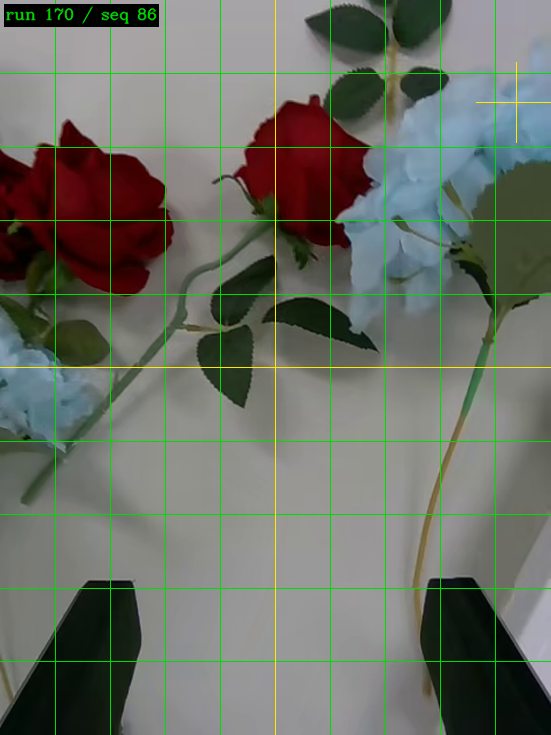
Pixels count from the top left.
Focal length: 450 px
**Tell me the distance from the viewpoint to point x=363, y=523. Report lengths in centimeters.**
around 26 cm

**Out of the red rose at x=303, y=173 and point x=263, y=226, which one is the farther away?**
point x=263, y=226

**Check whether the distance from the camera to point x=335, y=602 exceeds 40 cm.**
no

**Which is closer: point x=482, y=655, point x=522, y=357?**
point x=482, y=655

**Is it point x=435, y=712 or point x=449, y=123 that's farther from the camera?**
point x=435, y=712

